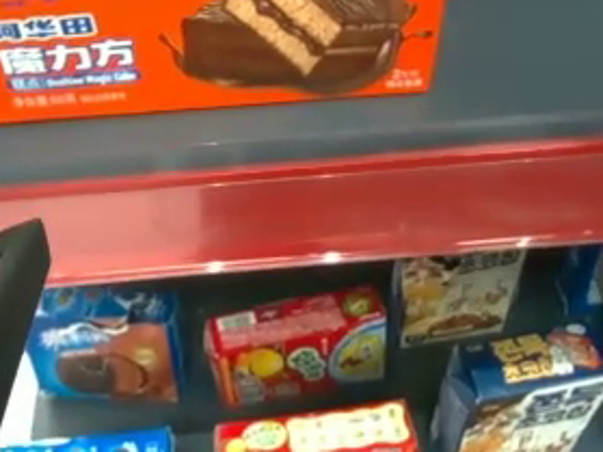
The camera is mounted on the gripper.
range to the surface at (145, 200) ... 261 millimeters
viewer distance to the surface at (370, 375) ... 651 millimeters
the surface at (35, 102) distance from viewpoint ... 267 millimeters
